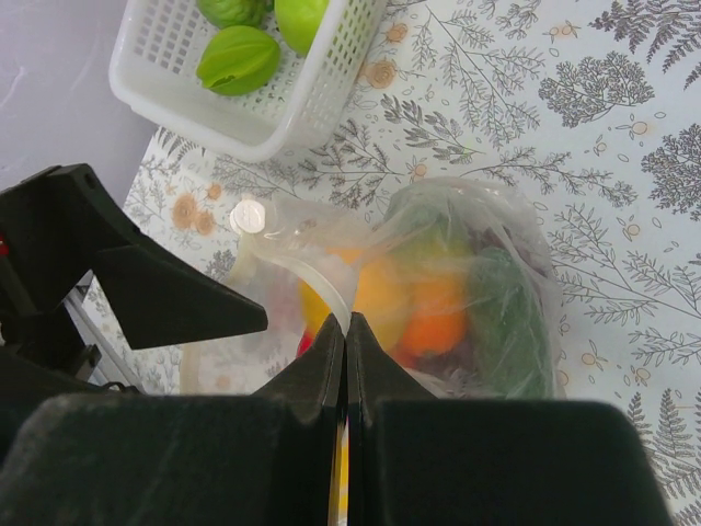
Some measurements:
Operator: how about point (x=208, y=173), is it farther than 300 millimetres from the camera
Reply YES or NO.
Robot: YES
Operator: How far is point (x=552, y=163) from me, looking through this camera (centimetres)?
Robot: 32.8
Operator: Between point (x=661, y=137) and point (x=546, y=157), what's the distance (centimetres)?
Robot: 7.4
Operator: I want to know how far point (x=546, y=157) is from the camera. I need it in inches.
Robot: 13.0
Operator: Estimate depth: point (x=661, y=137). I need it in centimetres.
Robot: 29.4
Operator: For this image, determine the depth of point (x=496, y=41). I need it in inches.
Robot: 13.9
